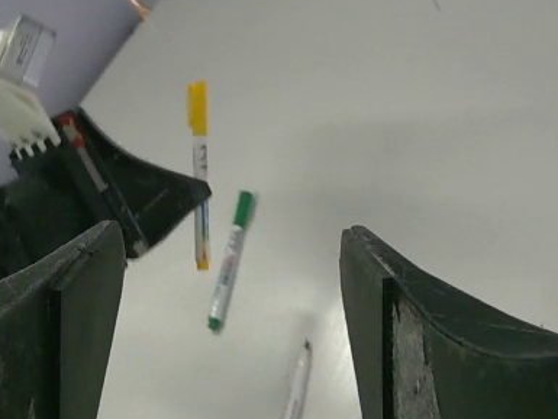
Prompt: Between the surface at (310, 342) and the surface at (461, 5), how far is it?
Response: Approximately 38.3 cm

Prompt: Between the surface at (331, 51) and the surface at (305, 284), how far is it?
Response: Approximately 28.9 cm

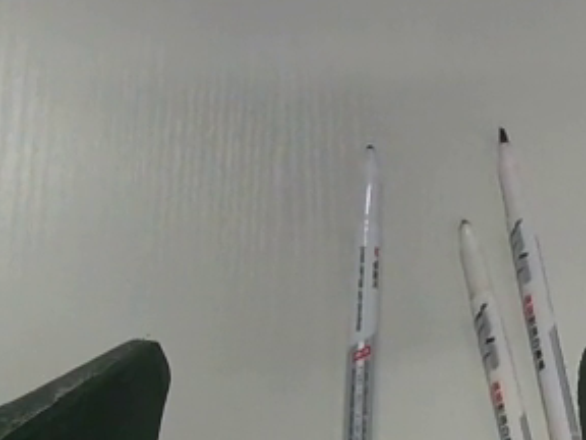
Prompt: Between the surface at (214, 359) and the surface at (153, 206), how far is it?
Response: Approximately 5.6 cm

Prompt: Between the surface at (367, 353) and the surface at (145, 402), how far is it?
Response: Approximately 14.9 cm

